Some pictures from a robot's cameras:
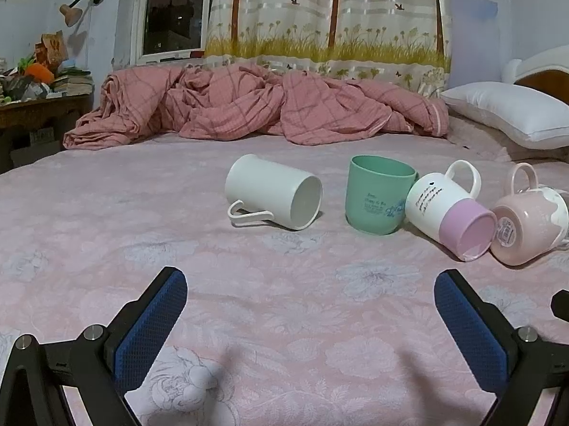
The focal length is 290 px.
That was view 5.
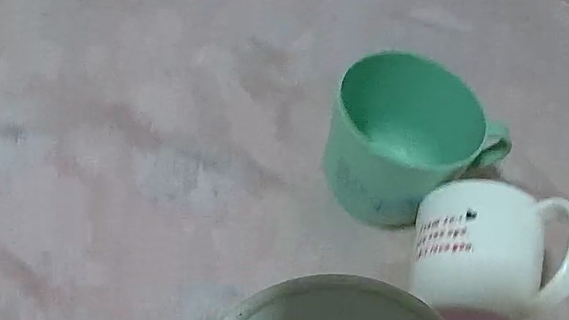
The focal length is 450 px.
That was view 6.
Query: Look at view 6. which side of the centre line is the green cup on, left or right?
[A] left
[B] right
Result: [B] right
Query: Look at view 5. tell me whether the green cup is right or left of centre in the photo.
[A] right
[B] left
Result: [A] right
